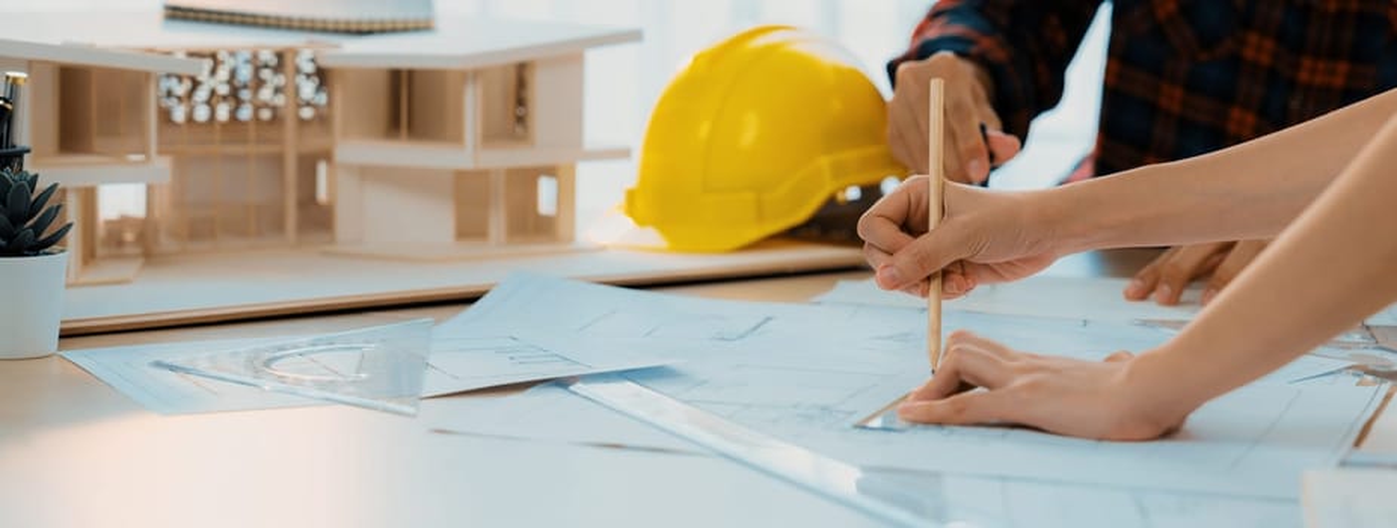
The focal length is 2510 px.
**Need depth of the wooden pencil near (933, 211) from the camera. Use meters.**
Around 1.499 m.

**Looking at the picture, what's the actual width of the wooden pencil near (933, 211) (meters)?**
The wooden pencil near (933, 211): about 0.007 m.

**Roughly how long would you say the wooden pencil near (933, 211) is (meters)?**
0.170 m or so.

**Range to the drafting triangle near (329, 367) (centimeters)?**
Roughly 152.6 cm.

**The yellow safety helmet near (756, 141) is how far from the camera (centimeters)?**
Estimated at 208.4 cm.

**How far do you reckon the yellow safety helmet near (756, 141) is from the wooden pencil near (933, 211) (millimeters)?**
Close to 596 mm.

